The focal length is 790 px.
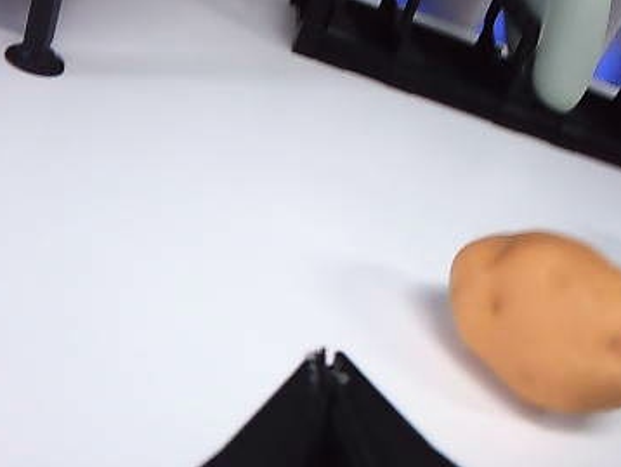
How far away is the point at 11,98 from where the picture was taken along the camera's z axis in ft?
1.221

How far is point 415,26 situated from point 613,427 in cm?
38.7

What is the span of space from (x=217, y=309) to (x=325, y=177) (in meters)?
0.138

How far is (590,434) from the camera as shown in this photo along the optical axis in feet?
1.096

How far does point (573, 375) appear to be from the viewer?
0.294m

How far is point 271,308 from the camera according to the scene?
1.059 feet

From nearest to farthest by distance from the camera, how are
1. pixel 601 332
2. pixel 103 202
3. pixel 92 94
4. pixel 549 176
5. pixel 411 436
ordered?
pixel 411 436 → pixel 601 332 → pixel 103 202 → pixel 92 94 → pixel 549 176

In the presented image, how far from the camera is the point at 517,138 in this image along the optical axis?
0.585m

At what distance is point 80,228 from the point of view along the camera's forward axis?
0.317 meters

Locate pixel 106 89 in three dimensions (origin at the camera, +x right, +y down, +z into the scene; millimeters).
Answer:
(-106, -75, 411)

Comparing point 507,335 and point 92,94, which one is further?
point 92,94

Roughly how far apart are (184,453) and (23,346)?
6.4 cm

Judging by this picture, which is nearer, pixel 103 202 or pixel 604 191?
pixel 103 202

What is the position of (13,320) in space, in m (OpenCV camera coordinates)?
(-0.099, 0.029, 0.267)

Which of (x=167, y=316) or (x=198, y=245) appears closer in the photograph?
(x=167, y=316)

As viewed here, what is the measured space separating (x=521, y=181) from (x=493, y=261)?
0.226 m

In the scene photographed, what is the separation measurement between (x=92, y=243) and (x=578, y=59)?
37.7 centimetres

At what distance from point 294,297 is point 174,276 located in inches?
2.04

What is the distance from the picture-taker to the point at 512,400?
33.4 cm

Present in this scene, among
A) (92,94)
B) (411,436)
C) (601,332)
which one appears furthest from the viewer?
(92,94)

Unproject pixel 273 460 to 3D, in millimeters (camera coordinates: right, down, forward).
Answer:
(-4, 27, 93)

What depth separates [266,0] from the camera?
2.008 feet

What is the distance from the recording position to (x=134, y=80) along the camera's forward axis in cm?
42.9
